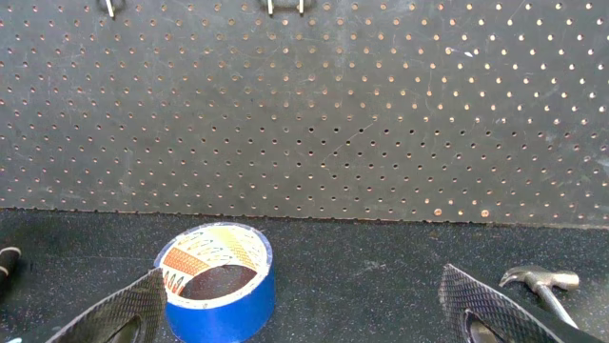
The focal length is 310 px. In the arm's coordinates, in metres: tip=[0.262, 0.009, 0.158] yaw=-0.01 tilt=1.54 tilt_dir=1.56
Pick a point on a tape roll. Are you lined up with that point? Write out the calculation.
Tape roll: at (219, 278)
Spot straight below the gripper: below the image
Error right in the image ~ -0.080 m
Error up in the image ~ 0.127 m
Image right, in the arm's axes = (cos(yaw), sin(yaw)) = (cos(-0.01), sin(-0.01)) = (1.000, -0.010)
Image up, in the arm's axes = (-sin(yaw), cos(yaw)) = (0.010, 1.000)
Move = error right * image right + error up * image up = -0.080 * (1.000, -0.010) + 0.127 * (0.010, 1.000) = (-0.079, 0.128) m
New position = tip + move = (0.262, 0.009) + (-0.079, 0.128) = (0.183, 0.137) m
Distance to move = sqrt((-0.079)**2 + 0.128**2) = 0.150 m
Lined up (within 0.02 m)? 0.150 >= 0.02, so no
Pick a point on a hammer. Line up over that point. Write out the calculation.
Hammer: at (540, 281)
Spot straight below the gripper: below the image
Error right in the image ~ 0.199 m
Error up in the image ~ 0.113 m
Image right, in the arm's axes = (cos(yaw), sin(yaw)) = (cos(-0.01), sin(-0.01)) = (1.000, -0.010)
Image up, in the arm's axes = (-sin(yaw), cos(yaw)) = (0.010, 1.000)
Move = error right * image right + error up * image up = 0.199 * (1.000, -0.010) + 0.113 * (0.010, 1.000) = (0.200, 0.111) m
New position = tip + move = (0.262, 0.009) + (0.200, 0.111) = (0.462, 0.120) m
Distance to move = sqrt(0.200**2 + 0.111**2) = 0.229 m
Lined up already (within 0.02 m)? 0.229 >= 0.02, so no
